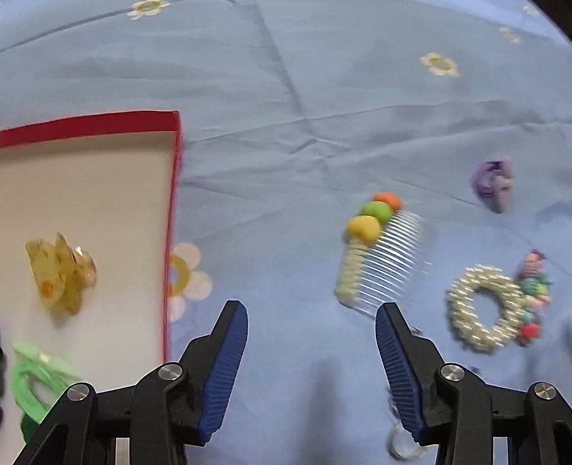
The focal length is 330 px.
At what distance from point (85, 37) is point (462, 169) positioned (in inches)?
15.07

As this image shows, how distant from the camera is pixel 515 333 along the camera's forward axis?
0.17m

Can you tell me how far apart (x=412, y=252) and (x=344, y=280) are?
5.3cm

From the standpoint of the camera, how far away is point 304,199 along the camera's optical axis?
204mm

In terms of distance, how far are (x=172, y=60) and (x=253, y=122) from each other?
0.10 m

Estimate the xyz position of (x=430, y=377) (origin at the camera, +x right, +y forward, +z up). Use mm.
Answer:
(36, 71, -37)

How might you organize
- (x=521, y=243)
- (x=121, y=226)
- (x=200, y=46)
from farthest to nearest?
(x=200, y=46) > (x=521, y=243) > (x=121, y=226)

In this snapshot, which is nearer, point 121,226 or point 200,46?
point 121,226

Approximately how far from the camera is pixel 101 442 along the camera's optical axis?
0.198ft

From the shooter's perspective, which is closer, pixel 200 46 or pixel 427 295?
pixel 427 295

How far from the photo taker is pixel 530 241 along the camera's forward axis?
8.50 inches

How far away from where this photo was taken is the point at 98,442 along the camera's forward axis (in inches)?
2.34

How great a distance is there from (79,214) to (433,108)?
29.6 centimetres

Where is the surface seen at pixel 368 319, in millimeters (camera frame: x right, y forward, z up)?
(46, 176, -49)

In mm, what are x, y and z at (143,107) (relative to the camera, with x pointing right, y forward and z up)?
(-109, 218, 93)

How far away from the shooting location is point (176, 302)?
0.16 m

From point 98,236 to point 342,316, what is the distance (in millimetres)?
149

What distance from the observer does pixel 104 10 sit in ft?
0.88

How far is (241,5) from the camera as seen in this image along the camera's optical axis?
11.37 inches

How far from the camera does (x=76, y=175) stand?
7.33 inches

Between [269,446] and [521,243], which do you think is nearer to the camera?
[269,446]

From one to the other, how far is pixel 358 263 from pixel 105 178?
6.60 inches

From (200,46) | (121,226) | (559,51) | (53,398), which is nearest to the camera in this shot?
(53,398)
